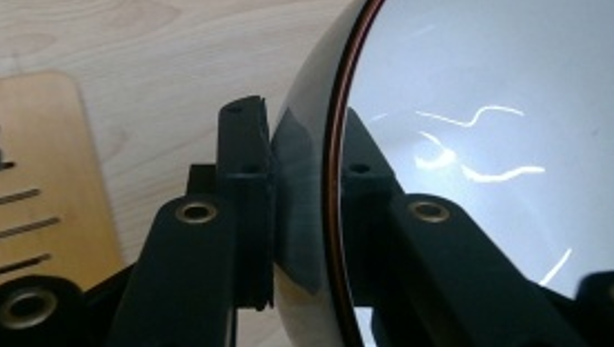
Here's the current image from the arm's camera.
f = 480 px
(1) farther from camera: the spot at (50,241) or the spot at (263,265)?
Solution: the spot at (50,241)
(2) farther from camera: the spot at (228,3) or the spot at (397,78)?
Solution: the spot at (228,3)
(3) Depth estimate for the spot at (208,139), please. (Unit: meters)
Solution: 0.250 m
